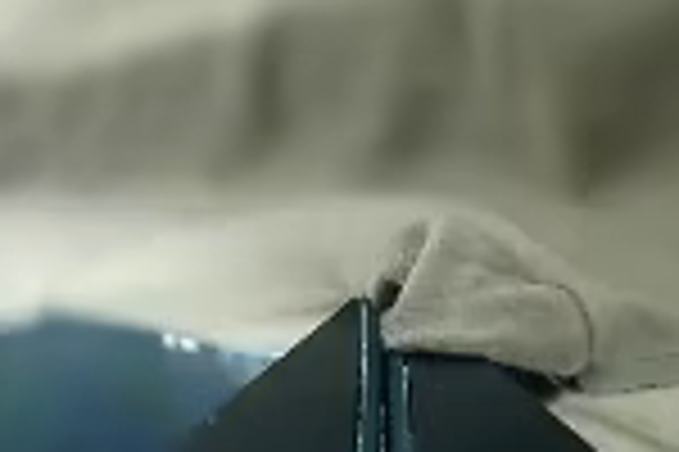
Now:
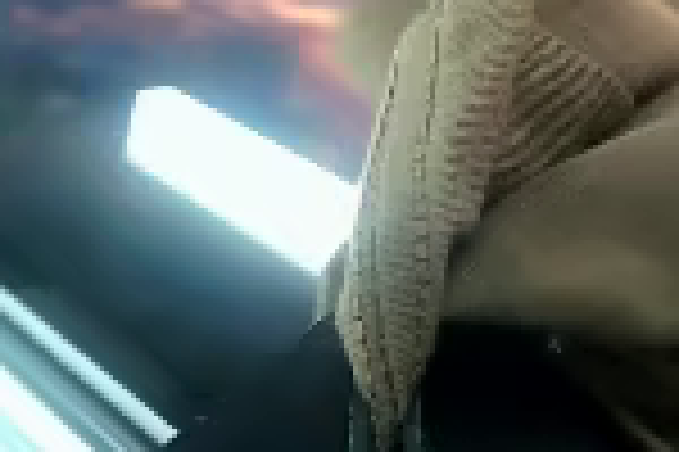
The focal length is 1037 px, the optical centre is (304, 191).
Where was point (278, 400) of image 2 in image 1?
on the gripper
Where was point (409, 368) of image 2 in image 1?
moved
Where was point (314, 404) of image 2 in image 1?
on the gripper
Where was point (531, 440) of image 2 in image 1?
on the gripper
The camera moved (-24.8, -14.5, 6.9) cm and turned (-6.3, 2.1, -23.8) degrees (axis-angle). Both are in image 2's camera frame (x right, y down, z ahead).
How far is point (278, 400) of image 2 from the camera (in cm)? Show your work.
Same point in image 1: it moves with the camera, so can't triangulate
Depth ≈ 12.9 cm
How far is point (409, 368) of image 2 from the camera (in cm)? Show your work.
Same point in image 1: it moved, so can't triangulate
Depth ≈ 12.9 cm
